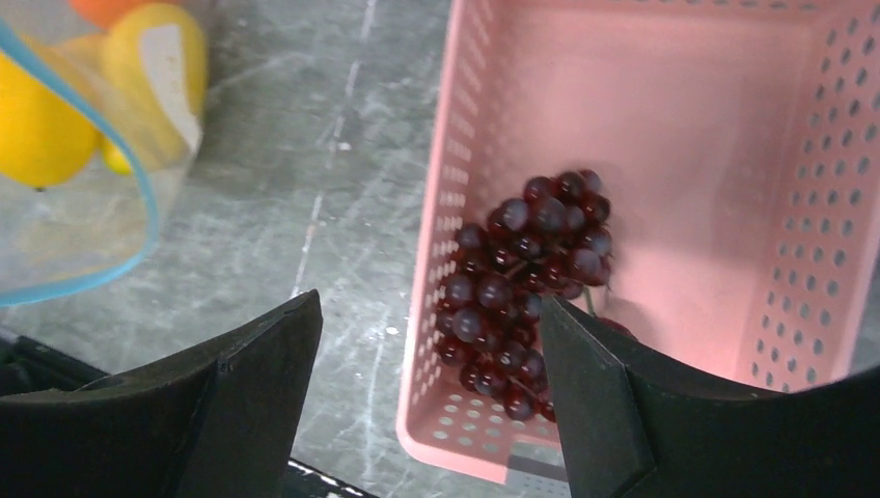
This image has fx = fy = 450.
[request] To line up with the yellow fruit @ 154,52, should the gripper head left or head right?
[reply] left
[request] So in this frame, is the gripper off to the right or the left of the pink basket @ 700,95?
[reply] left
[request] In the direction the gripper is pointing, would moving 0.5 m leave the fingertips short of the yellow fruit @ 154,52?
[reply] nope
